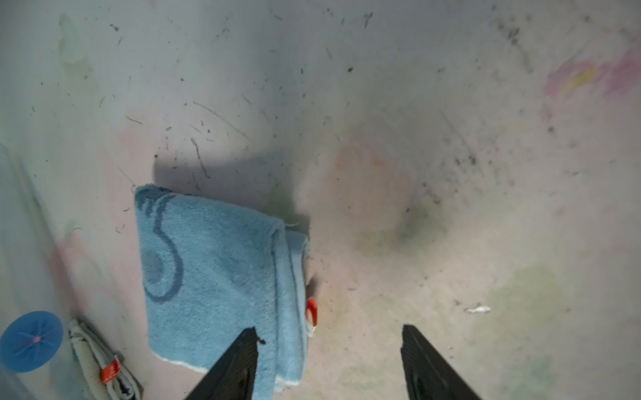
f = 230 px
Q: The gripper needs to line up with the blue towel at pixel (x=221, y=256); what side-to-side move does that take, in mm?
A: left 63 mm
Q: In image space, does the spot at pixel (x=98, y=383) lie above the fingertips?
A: no
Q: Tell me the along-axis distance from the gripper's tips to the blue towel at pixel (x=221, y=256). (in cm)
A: 4.6 cm
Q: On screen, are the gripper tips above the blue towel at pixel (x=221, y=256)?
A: no
